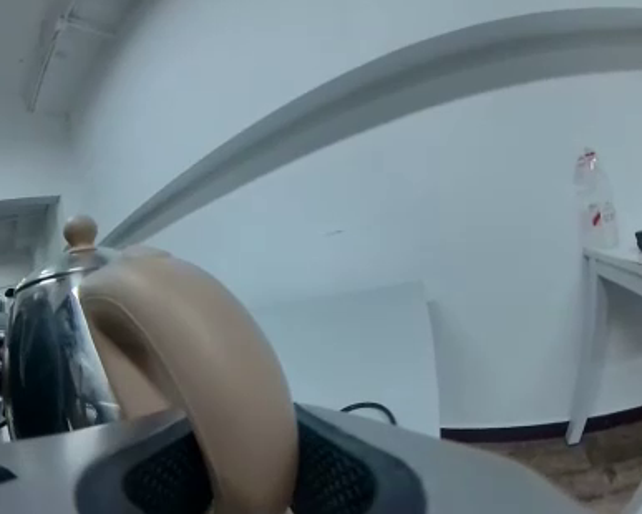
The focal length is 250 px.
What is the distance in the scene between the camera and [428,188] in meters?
0.856

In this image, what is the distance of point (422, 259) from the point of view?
897 mm

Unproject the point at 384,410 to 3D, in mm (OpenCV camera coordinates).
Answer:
(80, 173, 265)

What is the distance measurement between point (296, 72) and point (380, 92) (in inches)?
12.08

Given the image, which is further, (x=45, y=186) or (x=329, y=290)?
(x=45, y=186)

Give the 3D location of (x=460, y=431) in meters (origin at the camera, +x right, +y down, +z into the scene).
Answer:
(0.631, 0.710, 0.905)

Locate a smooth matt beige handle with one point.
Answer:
(206,350)

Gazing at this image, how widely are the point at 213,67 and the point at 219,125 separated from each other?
30.4 cm

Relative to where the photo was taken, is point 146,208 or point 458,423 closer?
point 458,423

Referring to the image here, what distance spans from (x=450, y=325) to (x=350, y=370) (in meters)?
0.653

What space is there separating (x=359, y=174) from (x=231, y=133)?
538 mm

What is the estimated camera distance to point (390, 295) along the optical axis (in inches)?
31.63

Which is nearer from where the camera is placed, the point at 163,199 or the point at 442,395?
the point at 442,395

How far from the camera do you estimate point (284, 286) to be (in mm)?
1121

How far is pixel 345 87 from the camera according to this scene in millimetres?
820

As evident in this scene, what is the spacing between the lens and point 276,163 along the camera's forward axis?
1.046 m

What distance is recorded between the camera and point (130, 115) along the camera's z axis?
1187mm

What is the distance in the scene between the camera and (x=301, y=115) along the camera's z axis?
93.6 cm
